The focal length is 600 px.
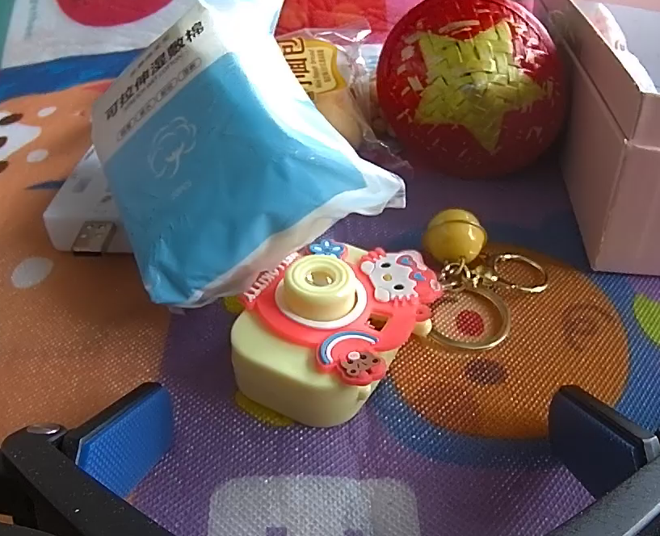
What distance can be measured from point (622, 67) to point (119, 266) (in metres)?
0.186

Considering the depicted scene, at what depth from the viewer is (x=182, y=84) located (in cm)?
17.0

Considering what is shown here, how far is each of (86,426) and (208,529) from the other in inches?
1.73

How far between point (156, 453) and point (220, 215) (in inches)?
2.47

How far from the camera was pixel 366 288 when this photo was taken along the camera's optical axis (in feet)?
0.547

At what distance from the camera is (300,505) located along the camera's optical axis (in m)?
0.137

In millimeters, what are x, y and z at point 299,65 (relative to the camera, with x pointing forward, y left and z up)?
(237, 13, 82)

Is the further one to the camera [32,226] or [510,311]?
[32,226]

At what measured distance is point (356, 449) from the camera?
0.491 ft

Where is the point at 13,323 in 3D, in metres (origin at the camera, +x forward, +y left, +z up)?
(0.185, 0.107, -0.019)

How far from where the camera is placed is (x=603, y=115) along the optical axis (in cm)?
18.8

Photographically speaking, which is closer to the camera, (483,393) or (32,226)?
(483,393)

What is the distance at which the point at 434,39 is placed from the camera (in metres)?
0.217

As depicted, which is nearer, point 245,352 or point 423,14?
point 245,352

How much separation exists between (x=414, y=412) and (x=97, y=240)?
0.128 metres

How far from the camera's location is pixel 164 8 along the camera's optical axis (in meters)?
0.409

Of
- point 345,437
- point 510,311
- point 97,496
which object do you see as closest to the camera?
point 97,496

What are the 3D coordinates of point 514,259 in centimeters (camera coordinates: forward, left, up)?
(20.6, -6.5, 0.3)

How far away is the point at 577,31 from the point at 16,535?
260mm

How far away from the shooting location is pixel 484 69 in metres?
0.209

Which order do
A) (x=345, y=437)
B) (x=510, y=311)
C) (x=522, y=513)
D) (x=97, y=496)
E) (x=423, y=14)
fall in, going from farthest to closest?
(x=423, y=14), (x=510, y=311), (x=345, y=437), (x=522, y=513), (x=97, y=496)

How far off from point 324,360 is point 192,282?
0.136 ft

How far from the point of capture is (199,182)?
16.0 centimetres
